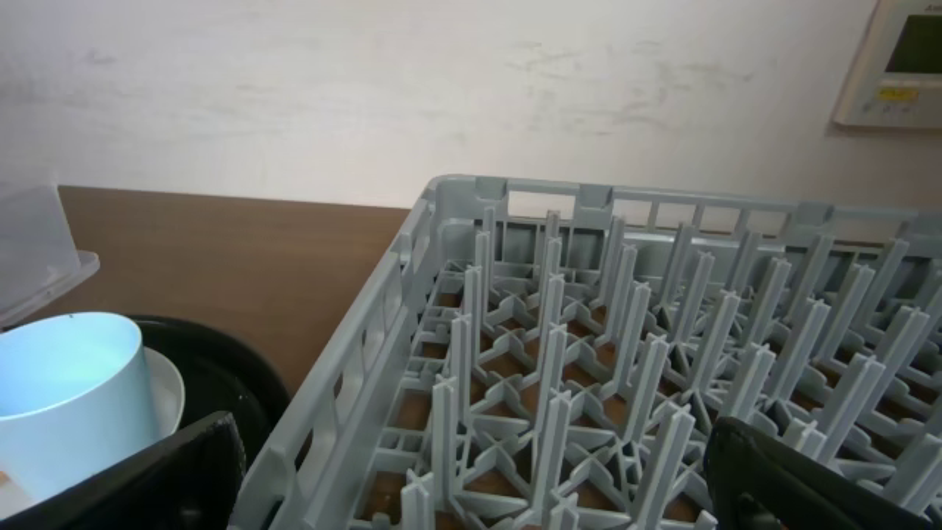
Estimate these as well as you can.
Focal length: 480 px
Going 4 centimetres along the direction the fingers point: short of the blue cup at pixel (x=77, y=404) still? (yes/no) yes
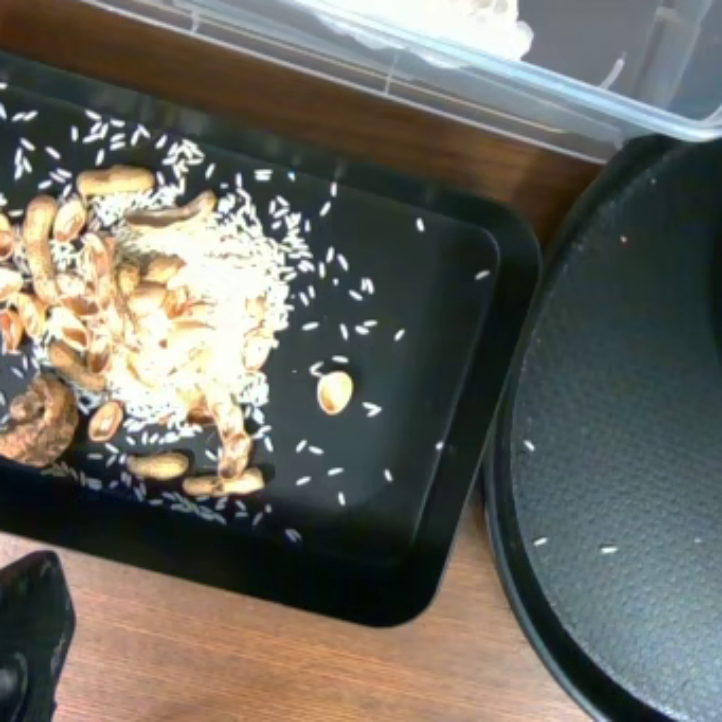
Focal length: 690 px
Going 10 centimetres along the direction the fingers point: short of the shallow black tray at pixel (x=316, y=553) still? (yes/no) yes
